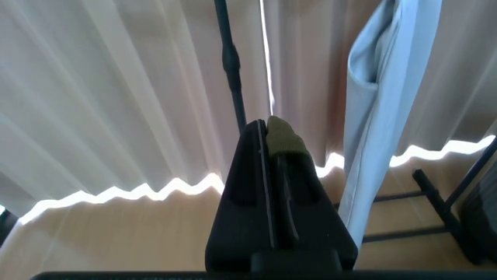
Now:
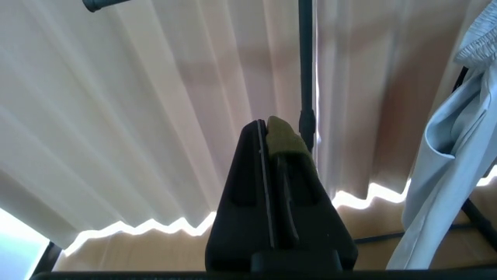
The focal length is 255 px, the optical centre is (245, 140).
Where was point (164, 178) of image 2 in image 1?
[120, 141]
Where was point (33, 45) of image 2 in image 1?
out of view
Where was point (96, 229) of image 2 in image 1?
[56, 198]
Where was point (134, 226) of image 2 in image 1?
[95, 195]
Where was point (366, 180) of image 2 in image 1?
[324, 149]
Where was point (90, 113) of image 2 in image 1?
[34, 64]
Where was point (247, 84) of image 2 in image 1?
[194, 38]
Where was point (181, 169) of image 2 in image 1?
[137, 132]
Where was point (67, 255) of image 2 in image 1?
[23, 223]
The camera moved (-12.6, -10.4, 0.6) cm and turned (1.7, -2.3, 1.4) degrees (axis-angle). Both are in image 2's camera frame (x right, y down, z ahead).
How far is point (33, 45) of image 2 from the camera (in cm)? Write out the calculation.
In image 1: out of view, so can't triangulate
Depth ≈ 62.3 cm
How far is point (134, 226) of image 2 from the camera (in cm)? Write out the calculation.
In image 1: (95, 195)
Lens distortion: small
Corrected for the turn = (95, 195) rotated by (-1.7, 2.3, -1.4) degrees = (109, 205)
Parallax in x = 109 − 134 = -25 px
Pixels from centre = 109 − 245 = -136 px
Depth = (focal length × move right − pixels from centre × move ahead) / parallax = (255 × (-12.6) − (-136) × 0.6) / (-25) = (-3213 − (-81.6)) / (-25) = -3131.4 / (-25) = 125.3 cm
